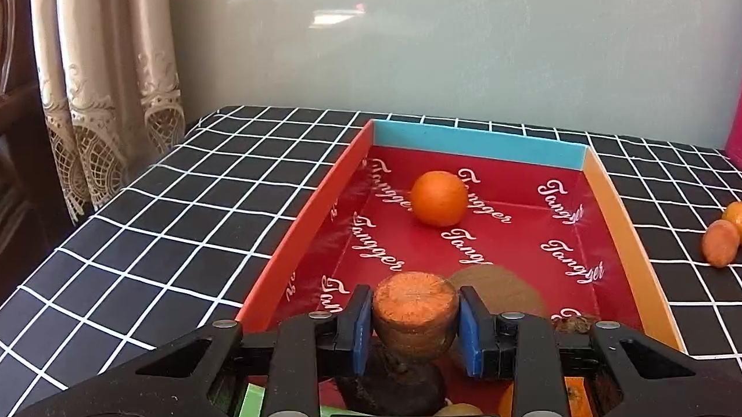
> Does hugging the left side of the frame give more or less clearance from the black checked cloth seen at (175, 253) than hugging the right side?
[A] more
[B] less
[B]
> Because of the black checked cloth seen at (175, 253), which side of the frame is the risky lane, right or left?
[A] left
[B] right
[A]
